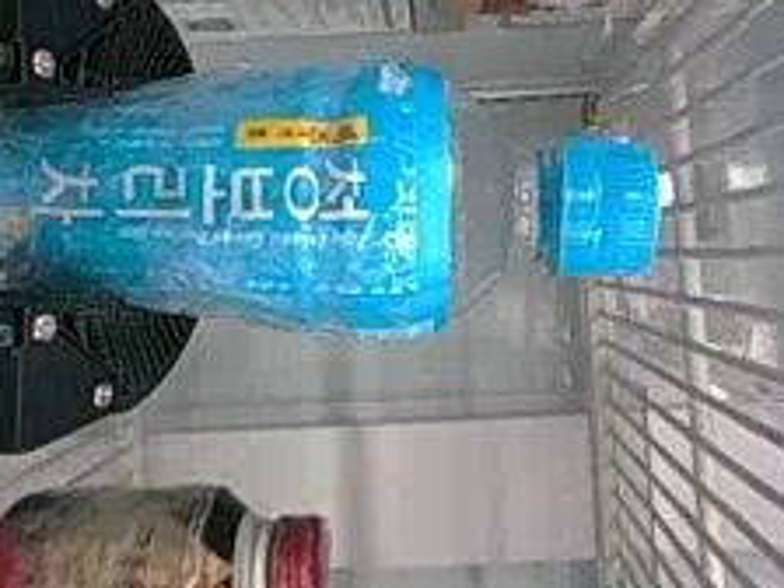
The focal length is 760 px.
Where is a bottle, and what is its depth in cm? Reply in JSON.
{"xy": [309, 197], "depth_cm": 12.4}
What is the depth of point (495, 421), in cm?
44.8
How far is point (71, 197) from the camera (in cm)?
13.5
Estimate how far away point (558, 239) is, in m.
0.135
